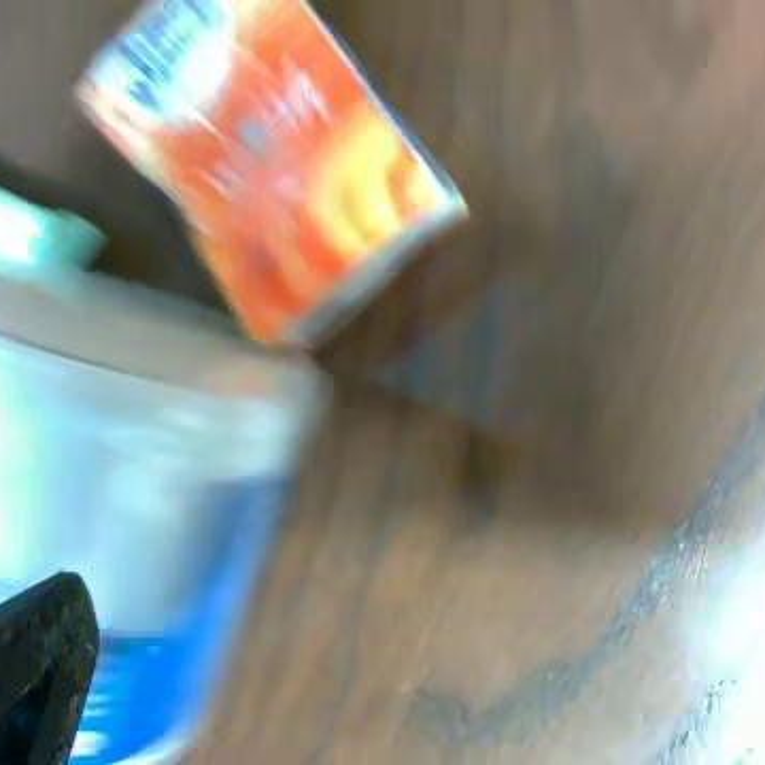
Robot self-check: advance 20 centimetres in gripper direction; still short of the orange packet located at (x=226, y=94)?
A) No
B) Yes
A

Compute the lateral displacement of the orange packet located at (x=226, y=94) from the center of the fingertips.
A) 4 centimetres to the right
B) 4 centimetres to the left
B

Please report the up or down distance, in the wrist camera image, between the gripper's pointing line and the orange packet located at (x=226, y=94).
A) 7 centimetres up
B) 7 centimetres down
A

